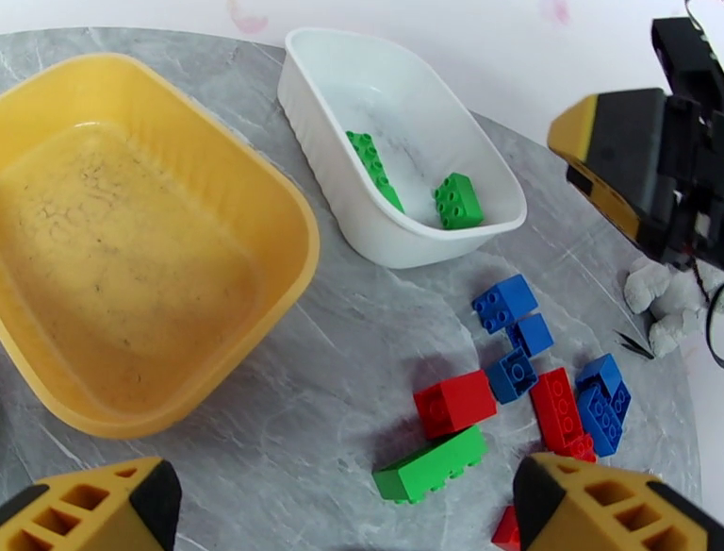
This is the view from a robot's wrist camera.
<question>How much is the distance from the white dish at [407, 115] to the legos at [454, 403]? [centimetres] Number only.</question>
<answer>30.0</answer>
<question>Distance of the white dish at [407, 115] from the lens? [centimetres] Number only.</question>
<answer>39.7</answer>
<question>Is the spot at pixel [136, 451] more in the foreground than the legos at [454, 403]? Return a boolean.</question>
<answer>true</answer>
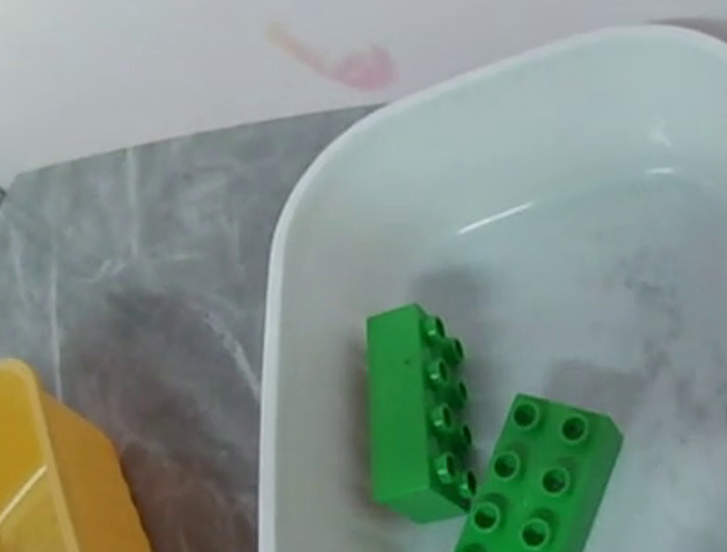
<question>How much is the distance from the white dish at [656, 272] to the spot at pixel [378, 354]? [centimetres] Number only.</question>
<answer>9.7</answer>
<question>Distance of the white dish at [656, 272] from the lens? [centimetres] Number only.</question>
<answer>24.6</answer>
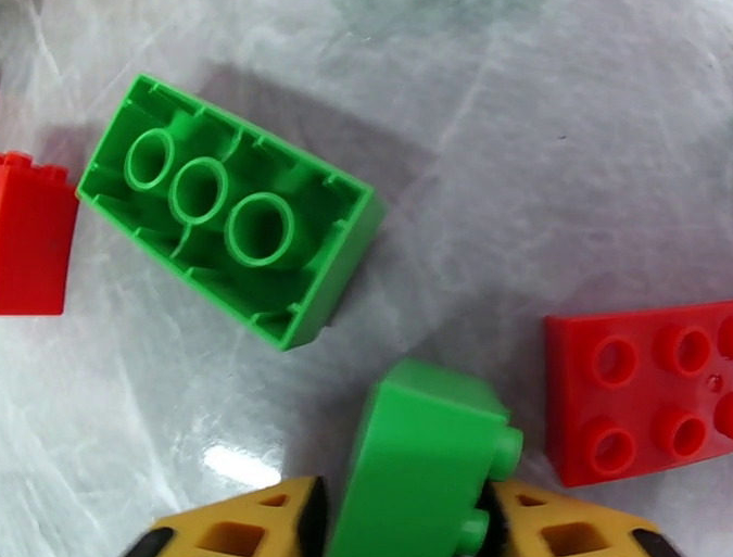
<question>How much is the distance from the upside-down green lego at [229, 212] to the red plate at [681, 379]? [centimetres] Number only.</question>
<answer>9.1</answer>
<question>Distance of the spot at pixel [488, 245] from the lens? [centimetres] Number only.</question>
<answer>9.3</answer>
